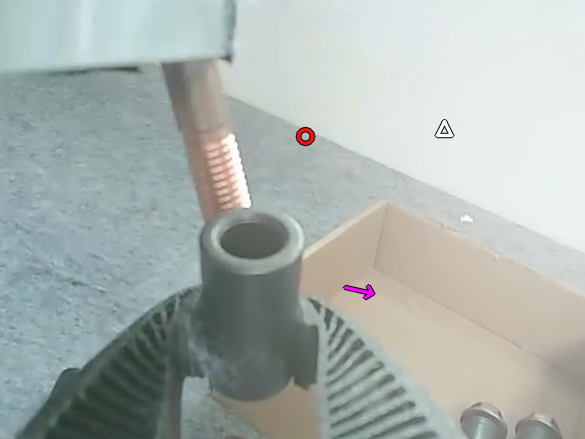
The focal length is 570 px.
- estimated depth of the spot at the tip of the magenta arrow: 14 in
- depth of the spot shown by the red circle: 22 in
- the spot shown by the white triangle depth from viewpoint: 19 in
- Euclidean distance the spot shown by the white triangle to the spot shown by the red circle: 5 in
